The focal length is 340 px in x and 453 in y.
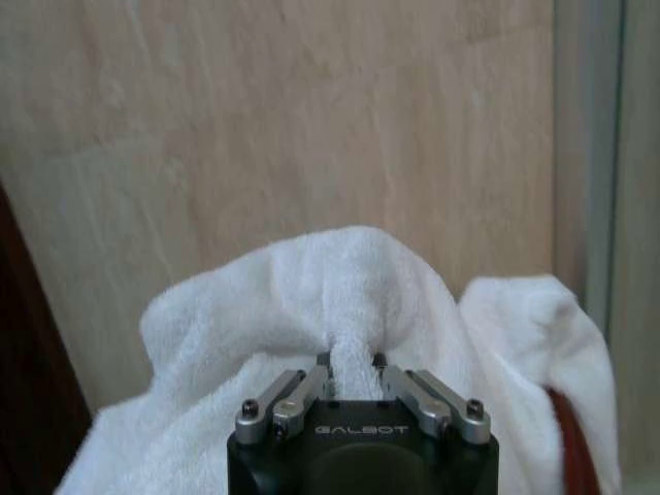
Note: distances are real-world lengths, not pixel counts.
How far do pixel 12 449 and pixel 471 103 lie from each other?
485 millimetres

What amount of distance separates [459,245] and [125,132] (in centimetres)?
31.5

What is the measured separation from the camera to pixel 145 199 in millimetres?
288

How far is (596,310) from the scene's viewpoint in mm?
328

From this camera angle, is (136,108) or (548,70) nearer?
(136,108)

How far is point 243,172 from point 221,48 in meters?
0.077

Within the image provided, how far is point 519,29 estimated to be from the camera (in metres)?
0.297

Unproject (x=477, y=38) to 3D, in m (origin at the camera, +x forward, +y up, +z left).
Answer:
(0.294, 0.145, -0.129)

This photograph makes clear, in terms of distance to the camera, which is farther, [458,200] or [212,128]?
[458,200]

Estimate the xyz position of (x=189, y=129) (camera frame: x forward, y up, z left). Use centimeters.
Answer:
(28.0, 8.0, 12.2)

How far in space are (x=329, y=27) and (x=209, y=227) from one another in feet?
0.546

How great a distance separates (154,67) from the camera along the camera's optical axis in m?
0.266

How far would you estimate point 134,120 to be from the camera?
27.3 centimetres

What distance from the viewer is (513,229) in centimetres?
34.0

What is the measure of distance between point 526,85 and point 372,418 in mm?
293

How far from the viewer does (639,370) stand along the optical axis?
32.2 centimetres

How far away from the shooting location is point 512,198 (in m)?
0.332

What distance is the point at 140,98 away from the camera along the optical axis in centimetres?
27.0

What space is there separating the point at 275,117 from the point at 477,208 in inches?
8.10

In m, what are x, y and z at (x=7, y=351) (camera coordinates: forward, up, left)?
(0.280, -0.061, 0.276)

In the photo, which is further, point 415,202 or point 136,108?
point 415,202
